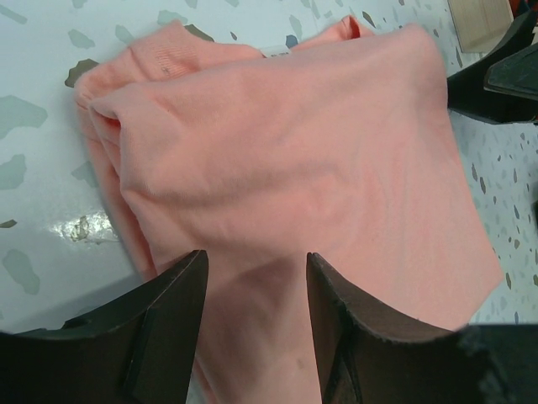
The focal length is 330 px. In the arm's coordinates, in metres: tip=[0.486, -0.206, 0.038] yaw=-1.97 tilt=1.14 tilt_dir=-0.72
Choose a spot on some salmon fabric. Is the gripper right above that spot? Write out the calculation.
Salmon fabric: at (250, 159)
Spot straight below the gripper: (248, 259)
Gap right in the picture: about -0.006 m
Gap up in the picture: about 0.045 m
Picture right, in the arm's axes = (cos(yaw), sin(yaw)) = (cos(-1.97), sin(-1.97)) = (-0.389, -0.921)
Picture up, in the arm's axes = (-sin(yaw), cos(yaw)) = (0.921, -0.389)
Move = gap right * picture right + gap up * picture up = -0.006 * (-0.389, -0.921) + 0.045 * (0.921, -0.389) = (0.044, -0.012) m
Goal = tip + move = (0.486, -0.206) + (0.044, -0.012) = (0.530, -0.218) m
Length of the move = sqrt(0.044^2 + (-0.012)^2) = 0.046 m
Lined up (within 0.02 m)? 0.046 >= 0.02, so no
